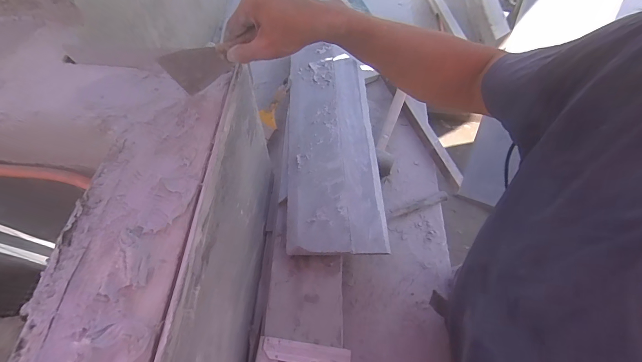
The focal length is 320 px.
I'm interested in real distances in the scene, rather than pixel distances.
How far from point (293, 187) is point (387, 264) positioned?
0.951ft

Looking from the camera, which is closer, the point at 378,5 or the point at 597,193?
the point at 597,193

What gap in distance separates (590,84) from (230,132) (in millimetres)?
384

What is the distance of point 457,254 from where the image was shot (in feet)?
5.29

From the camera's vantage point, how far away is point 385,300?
0.71m

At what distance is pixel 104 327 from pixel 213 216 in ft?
0.50

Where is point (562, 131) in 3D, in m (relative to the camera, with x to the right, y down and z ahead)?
(0.178, -0.037, 0.233)

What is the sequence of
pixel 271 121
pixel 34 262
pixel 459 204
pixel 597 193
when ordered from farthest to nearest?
pixel 459 204 > pixel 34 262 > pixel 271 121 > pixel 597 193

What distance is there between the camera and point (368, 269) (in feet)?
2.44

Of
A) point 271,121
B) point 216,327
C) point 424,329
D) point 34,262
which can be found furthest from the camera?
point 34,262

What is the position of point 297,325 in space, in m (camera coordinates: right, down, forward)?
(-0.043, 0.272, 0.594)

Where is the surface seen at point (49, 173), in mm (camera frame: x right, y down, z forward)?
(-468, -13, 544)

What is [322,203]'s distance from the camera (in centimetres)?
69.4

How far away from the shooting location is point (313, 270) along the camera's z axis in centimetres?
65.1

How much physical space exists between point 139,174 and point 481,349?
0.45 metres

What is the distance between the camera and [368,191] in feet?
2.35

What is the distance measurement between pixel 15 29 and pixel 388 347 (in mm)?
918

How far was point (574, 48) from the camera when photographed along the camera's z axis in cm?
25.0

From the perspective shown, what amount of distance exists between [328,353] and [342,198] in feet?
1.00

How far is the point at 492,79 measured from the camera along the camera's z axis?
34.2 centimetres

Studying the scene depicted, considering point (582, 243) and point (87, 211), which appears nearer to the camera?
point (582, 243)

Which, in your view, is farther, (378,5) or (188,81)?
(378,5)

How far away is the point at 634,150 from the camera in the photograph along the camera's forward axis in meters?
0.18
